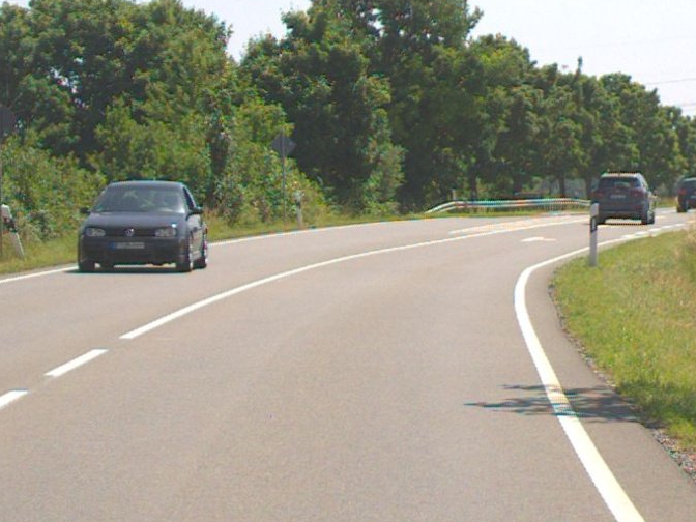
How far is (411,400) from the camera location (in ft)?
77.8

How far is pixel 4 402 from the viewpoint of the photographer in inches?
912

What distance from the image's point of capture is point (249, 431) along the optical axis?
66.9 ft

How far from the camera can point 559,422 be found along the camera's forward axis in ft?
70.7

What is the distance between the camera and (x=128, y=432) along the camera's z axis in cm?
2028

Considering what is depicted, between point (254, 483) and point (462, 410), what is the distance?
5.33 m

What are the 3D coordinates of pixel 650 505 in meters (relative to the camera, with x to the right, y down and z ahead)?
(1.38, 1.11, 16.16)

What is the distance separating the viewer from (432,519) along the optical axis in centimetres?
1552

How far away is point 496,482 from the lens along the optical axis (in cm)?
1744

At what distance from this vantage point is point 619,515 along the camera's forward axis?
52.2 feet

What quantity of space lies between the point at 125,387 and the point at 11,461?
603 centimetres

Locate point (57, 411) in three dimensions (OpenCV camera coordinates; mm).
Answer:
(-1804, 933, 22094)

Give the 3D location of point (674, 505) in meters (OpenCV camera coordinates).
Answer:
(1.49, 1.11, 16.20)

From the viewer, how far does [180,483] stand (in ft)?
56.5
